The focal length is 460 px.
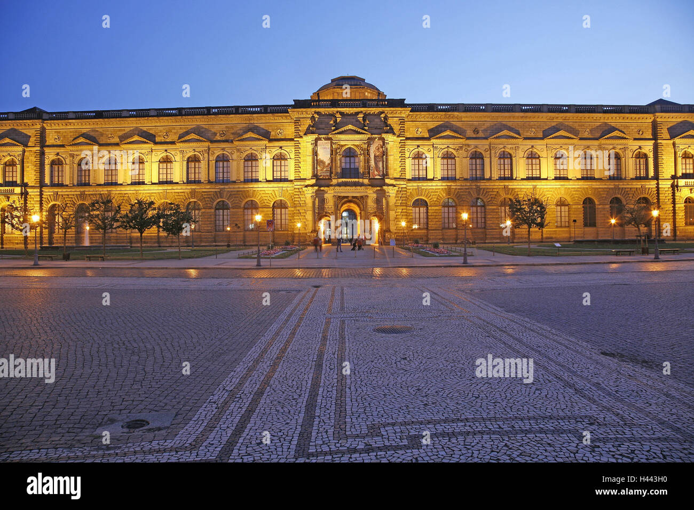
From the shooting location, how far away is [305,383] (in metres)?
6.04

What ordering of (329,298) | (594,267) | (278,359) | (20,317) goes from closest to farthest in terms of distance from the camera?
(278,359), (20,317), (329,298), (594,267)

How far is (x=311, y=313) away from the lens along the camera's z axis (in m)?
11.6

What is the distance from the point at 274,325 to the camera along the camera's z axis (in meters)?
9.98

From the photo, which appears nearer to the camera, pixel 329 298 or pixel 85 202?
pixel 329 298

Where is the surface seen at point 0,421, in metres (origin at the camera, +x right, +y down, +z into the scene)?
(-3.62, 1.74, 4.80)

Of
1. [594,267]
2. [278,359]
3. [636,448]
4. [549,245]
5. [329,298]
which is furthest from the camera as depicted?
[549,245]

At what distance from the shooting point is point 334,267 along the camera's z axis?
2738cm

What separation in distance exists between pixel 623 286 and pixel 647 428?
13.6 meters

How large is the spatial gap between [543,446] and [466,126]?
61.9 metres

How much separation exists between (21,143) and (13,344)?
219 ft

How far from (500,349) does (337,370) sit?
115 inches

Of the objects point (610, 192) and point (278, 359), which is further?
point (610, 192)

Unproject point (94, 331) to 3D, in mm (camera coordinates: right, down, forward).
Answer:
(-5114, 1550, 9305)

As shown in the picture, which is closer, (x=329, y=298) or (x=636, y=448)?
(x=636, y=448)

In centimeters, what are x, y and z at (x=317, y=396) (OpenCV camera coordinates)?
(-35, 170, 552)

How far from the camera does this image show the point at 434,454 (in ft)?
12.8

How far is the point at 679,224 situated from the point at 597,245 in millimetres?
24317

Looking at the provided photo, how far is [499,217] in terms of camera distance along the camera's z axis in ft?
198

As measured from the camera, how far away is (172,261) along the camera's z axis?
32.6 metres

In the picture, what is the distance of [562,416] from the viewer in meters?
4.77

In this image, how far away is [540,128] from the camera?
61438 millimetres

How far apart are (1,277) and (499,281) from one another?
22890 millimetres
